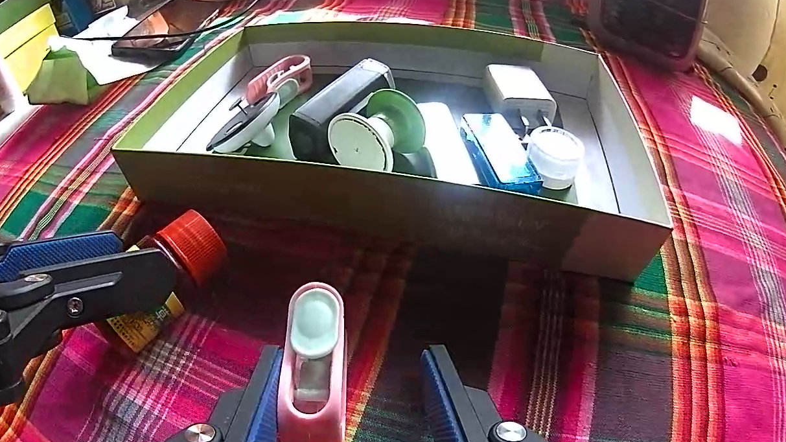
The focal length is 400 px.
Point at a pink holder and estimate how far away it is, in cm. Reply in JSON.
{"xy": [311, 393], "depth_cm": 10.2}
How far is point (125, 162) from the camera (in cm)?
16.4
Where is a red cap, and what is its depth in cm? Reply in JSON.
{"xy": [196, 244], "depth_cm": 13.8}
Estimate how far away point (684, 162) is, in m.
0.179
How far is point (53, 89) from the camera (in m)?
0.272
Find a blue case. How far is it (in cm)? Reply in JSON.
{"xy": [494, 148], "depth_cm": 16.4}
